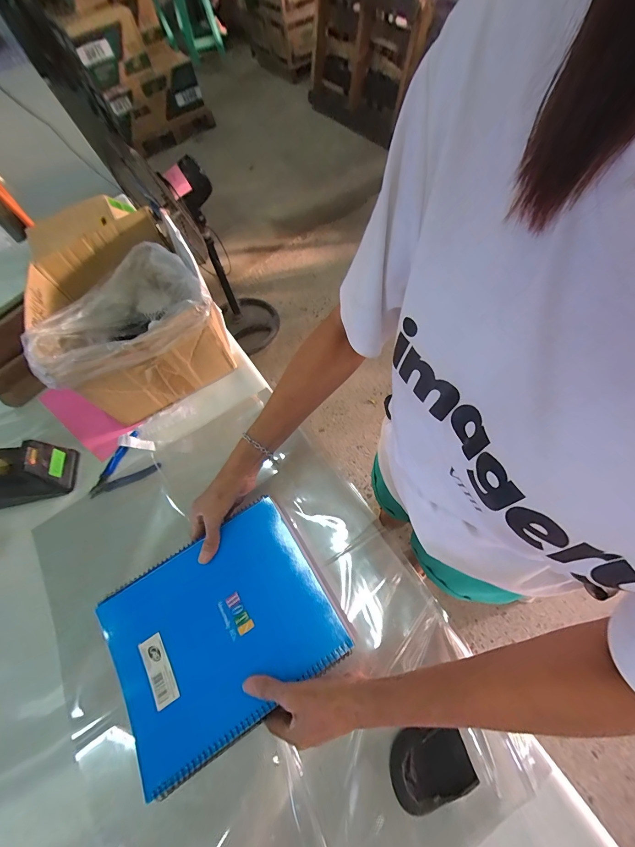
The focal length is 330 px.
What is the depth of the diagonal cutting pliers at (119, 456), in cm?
54.8
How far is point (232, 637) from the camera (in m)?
0.378
